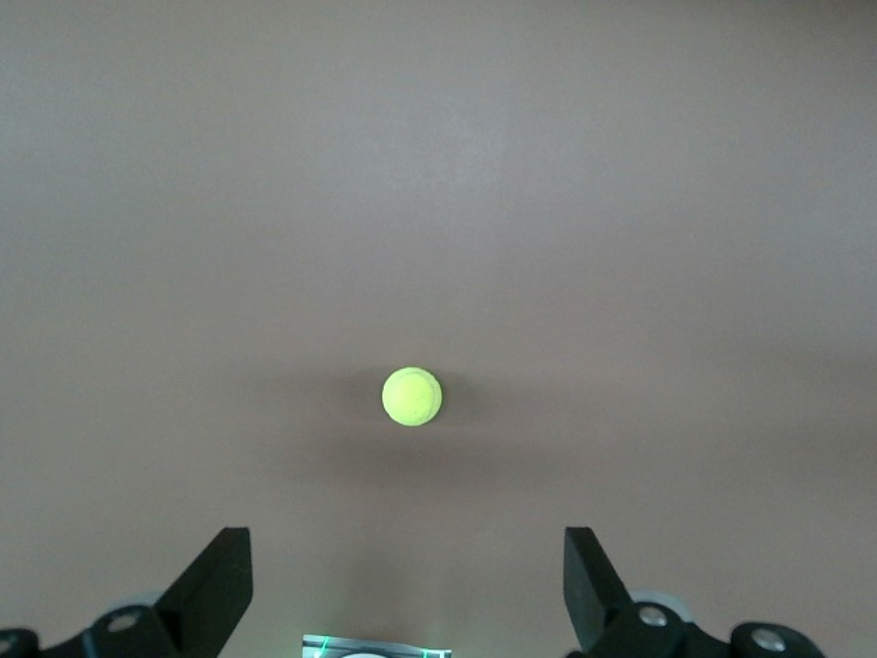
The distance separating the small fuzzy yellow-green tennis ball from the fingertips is 407 millimetres.
